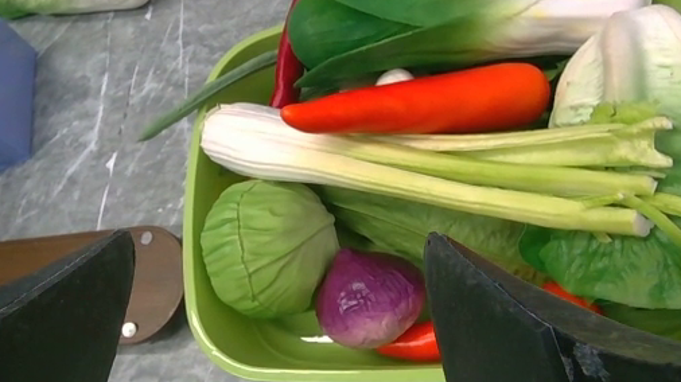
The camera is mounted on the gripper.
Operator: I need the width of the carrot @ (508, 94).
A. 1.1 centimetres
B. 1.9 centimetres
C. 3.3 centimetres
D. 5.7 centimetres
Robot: C
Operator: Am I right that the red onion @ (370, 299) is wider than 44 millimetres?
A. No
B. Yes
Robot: B
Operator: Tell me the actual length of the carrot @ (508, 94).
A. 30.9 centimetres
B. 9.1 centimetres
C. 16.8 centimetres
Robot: C
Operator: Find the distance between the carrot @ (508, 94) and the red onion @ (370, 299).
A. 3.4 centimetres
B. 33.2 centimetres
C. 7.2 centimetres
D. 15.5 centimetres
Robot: D
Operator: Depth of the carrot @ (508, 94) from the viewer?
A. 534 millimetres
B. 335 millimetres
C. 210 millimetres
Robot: B
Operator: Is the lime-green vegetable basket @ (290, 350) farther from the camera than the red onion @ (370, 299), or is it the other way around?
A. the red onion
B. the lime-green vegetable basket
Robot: B
